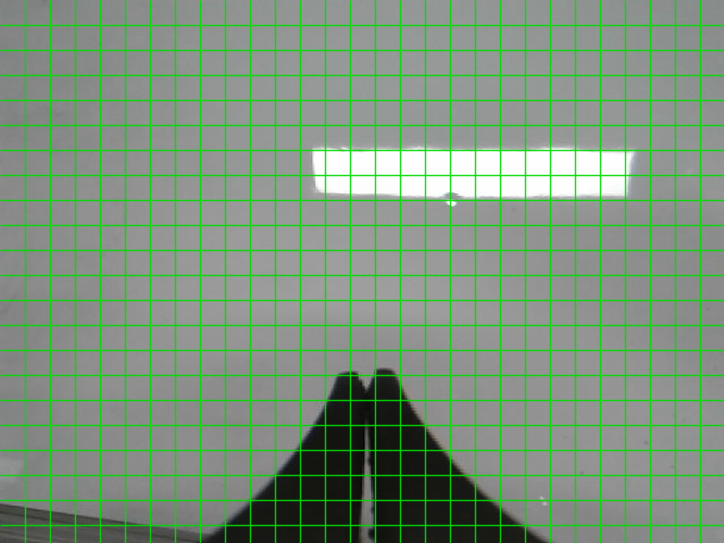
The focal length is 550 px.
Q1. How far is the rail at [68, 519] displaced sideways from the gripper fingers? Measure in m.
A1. 0.099 to the left

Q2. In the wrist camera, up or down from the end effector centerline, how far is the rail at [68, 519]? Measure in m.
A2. 0.075 down

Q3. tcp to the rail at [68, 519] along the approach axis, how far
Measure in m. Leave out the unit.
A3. 0.046

